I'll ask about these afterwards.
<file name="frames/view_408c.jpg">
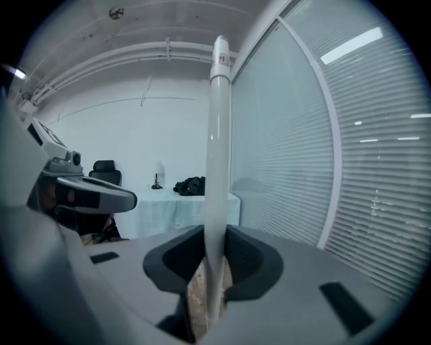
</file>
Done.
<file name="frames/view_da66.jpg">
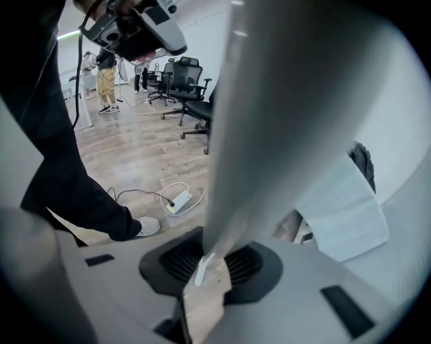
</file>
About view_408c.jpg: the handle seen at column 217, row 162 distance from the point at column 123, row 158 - 68.7 inches
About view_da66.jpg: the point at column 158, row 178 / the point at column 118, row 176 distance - 14.4 inches
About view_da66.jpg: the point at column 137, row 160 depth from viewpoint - 33.3 inches
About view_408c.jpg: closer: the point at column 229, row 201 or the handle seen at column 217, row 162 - the handle seen at column 217, row 162
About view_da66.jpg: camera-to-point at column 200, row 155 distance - 45.2 inches
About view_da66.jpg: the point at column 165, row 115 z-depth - 64.1 inches
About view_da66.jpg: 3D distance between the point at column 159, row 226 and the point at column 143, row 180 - 15.9 inches
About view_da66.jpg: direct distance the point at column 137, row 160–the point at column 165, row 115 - 47.6 inches
